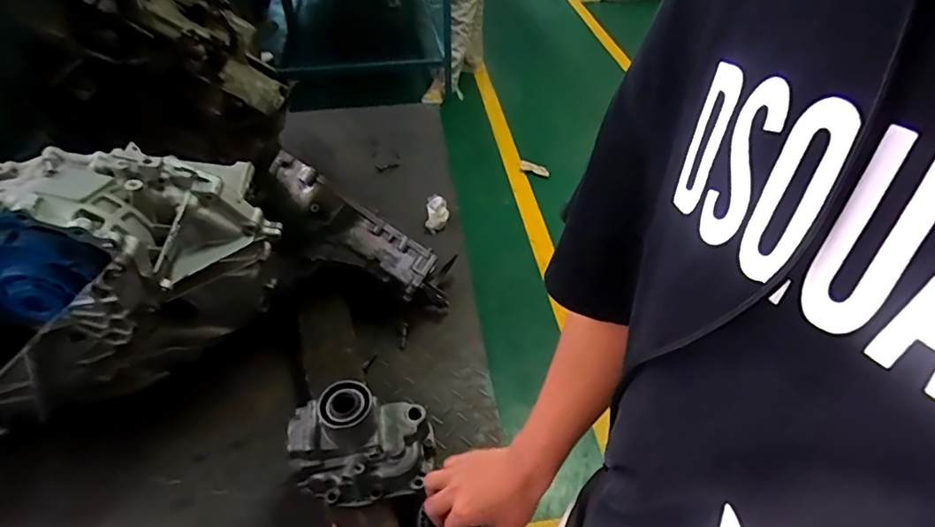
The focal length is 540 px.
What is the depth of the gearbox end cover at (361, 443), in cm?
67.1
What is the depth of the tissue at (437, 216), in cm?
118.4
